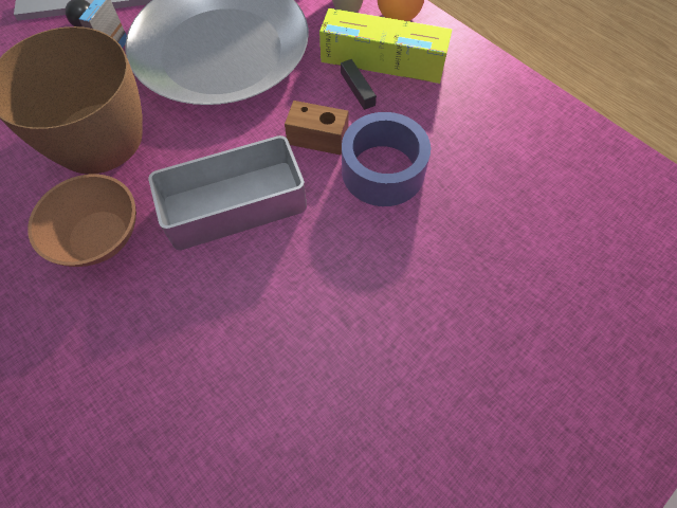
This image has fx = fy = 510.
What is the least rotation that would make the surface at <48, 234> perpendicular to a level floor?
30 degrees

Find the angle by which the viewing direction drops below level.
63 degrees

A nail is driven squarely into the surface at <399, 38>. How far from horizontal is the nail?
89 degrees

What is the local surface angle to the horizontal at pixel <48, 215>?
64 degrees

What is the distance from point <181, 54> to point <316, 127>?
25.2 cm

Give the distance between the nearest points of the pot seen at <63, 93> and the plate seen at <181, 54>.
2.1 cm

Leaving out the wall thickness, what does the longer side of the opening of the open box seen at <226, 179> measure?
15.3 cm

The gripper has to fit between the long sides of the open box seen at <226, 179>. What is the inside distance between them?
7.1 cm

